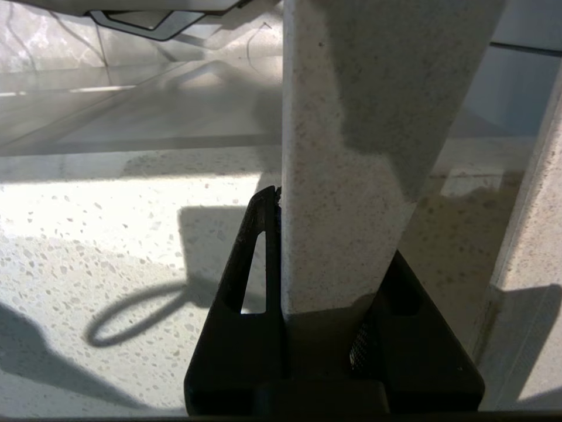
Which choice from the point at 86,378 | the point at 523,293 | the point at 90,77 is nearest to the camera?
the point at 523,293

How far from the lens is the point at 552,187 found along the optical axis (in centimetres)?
13.3

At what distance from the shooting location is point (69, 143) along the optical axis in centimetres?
28.9

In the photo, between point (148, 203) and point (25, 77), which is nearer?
point (148, 203)

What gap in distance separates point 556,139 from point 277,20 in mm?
829

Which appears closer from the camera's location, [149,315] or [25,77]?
[149,315]

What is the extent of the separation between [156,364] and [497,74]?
0.28 metres

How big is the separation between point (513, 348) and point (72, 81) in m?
0.73

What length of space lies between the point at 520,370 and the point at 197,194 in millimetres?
166

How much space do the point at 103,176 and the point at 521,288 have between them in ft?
0.59

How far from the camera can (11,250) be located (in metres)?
0.17

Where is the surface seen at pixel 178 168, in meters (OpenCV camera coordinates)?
(-0.046, -0.019, 0.166)

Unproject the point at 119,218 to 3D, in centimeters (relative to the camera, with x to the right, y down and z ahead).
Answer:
(-7.2, 0.3, 16.5)

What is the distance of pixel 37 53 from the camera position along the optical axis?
2.862ft

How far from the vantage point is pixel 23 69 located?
2.900 ft

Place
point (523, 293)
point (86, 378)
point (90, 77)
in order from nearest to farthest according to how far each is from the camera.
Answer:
1. point (523, 293)
2. point (86, 378)
3. point (90, 77)

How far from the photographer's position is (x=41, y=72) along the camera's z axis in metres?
0.81

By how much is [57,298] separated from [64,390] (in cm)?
7.2

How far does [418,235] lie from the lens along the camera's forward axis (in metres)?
0.16

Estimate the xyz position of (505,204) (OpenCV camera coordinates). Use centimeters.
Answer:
(9.0, -0.3, 15.3)

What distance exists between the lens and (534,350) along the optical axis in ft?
0.55

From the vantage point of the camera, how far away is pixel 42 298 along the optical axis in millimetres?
186

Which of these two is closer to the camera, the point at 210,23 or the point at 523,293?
the point at 523,293
